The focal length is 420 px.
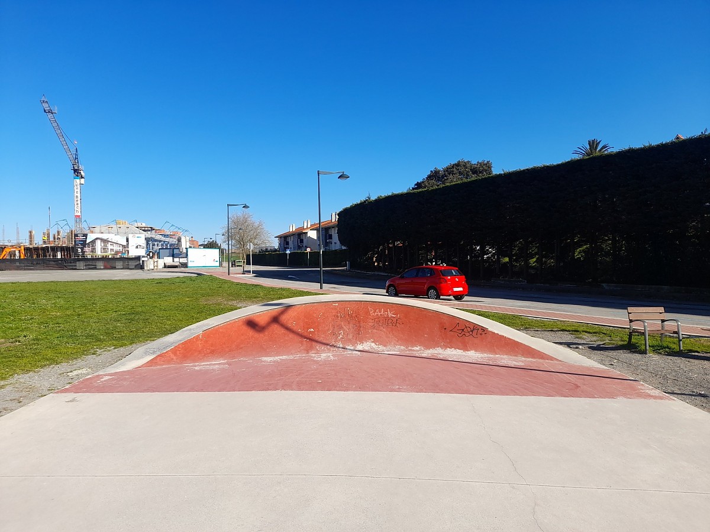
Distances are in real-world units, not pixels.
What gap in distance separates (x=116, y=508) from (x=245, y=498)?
2.84 feet

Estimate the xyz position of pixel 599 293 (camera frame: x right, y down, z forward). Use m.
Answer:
(12.78, 1.44, 21.92)

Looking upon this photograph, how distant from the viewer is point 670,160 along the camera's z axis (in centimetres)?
1989

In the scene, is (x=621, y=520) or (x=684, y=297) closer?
(x=621, y=520)

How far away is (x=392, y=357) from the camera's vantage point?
7.68 m

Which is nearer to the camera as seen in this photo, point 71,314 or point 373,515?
point 373,515

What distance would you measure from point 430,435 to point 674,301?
2010 centimetres

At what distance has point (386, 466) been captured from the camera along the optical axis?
11.2 feet

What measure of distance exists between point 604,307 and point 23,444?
710 inches

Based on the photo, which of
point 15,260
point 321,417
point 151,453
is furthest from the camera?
point 15,260

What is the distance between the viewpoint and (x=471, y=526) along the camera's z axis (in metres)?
2.67

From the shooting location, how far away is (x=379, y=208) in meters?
37.4

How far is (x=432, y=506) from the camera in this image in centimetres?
286

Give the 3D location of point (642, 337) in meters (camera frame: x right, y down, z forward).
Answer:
(6.56, 1.63, 9.57)

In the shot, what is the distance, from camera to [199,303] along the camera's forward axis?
17.2m

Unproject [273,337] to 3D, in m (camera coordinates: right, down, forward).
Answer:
(-1.71, 1.50, 8.80)

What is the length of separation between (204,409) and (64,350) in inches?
223

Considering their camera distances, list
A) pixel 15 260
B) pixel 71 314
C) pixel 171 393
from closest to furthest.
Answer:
pixel 171 393, pixel 71 314, pixel 15 260

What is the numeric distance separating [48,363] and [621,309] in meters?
17.7

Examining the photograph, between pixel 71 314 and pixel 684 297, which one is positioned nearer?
pixel 71 314

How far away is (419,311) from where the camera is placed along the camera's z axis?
9.38 metres

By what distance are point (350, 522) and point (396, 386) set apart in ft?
10.1

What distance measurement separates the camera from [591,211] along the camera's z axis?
73.8 feet
